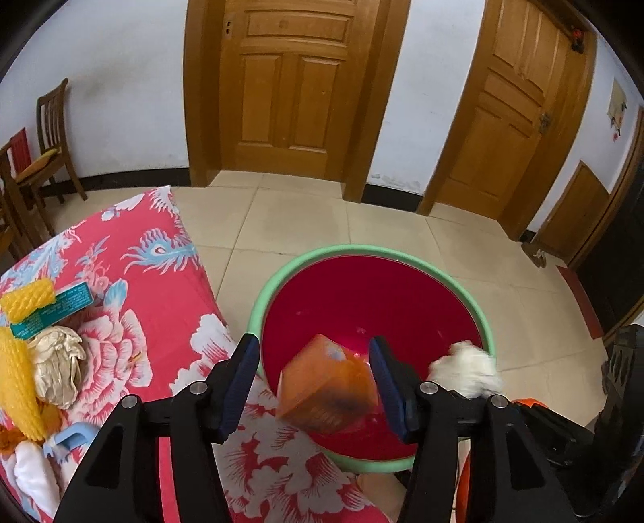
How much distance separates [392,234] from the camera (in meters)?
1.213

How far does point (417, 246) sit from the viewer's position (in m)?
1.180

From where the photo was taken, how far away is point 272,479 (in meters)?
0.114

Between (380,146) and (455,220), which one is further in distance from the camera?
(455,220)

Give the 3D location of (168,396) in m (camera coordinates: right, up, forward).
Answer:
(-0.103, -0.084, 0.136)

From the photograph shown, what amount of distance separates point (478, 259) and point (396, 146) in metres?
0.781

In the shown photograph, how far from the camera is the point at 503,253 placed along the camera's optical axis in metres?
1.318

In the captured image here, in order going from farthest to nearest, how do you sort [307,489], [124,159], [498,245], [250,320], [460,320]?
[498,245], [124,159], [460,320], [250,320], [307,489]

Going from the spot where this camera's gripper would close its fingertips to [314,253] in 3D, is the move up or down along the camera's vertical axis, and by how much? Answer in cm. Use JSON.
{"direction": "up", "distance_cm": 5.9}

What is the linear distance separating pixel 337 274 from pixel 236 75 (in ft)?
4.413

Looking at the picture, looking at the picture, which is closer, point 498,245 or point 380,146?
point 380,146

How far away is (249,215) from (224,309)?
53.8cm

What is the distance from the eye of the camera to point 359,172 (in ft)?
3.980

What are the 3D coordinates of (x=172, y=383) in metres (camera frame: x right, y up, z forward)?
(-0.103, -0.077, 0.143)

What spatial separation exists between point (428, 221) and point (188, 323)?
4.773 ft

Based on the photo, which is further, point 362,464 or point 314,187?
point 314,187

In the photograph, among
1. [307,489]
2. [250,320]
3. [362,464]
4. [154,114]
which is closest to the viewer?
[307,489]

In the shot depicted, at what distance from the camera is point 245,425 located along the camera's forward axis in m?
0.136

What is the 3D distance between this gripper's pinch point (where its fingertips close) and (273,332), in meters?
0.130

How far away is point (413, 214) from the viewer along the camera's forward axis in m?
1.381

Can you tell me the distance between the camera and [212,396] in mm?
72

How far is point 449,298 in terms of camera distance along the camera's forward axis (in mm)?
269

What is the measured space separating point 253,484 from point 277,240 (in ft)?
3.302

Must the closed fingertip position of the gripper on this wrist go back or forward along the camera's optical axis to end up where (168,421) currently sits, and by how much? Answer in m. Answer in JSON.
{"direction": "back", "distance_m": 0.070}

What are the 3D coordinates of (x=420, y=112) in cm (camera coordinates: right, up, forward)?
(49.8, 78.6, 93.5)

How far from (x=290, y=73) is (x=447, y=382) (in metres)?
1.425

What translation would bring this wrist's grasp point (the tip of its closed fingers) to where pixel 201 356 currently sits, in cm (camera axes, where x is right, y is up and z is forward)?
(-8.4, -2.4, 3.1)
